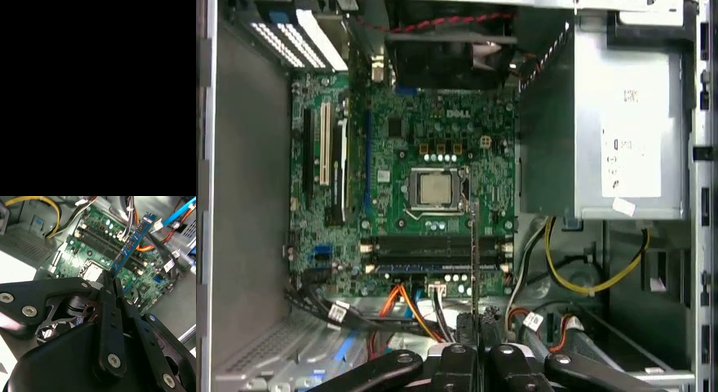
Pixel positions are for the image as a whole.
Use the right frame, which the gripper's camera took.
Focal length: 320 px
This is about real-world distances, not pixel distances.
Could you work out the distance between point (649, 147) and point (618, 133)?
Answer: Approximately 2.4 cm
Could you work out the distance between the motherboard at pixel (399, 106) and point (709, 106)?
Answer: Approximately 27.5 cm
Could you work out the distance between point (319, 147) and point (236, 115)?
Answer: Approximately 9.1 cm
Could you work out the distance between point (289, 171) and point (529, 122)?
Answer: Approximately 26.2 cm
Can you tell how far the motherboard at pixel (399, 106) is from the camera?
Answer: Approximately 35.7 cm
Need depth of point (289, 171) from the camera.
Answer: Approximately 35.1 cm
